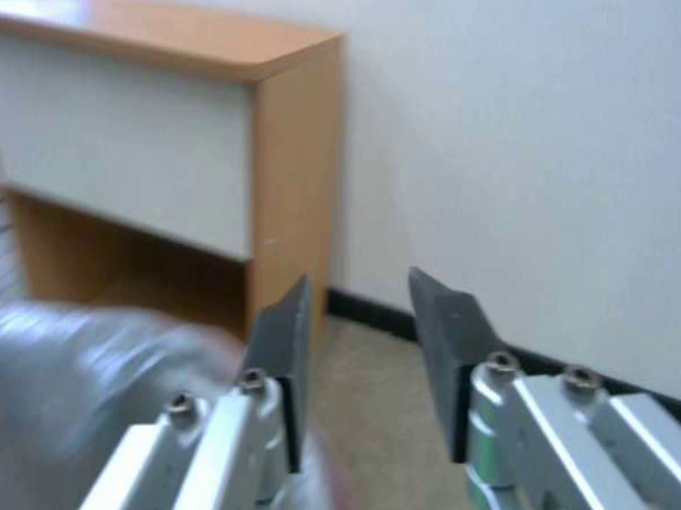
Query: The surface at (161, 213) further away than the surface at (413, 27)?
Result: No
Query: The surface at (579, 185) further away than the surface at (273, 161)?
Result: Yes
Query: The surface at (52, 138) further away than the surface at (655, 241)?
Result: No
Query: From this vantage point, how far off is the surface at (51, 267)?
Result: 587 millimetres
Query: Next, the distance between the surface at (413, 27) and the surface at (51, 267).
Result: 643 millimetres
